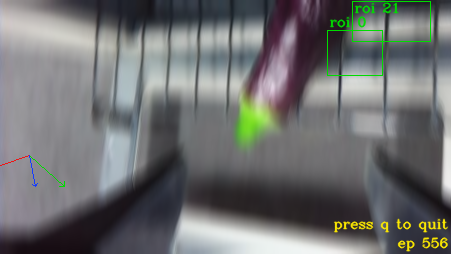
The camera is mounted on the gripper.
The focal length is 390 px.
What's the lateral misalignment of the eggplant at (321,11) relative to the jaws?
Right: 0.7 in.
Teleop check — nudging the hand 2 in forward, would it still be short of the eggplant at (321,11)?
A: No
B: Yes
B
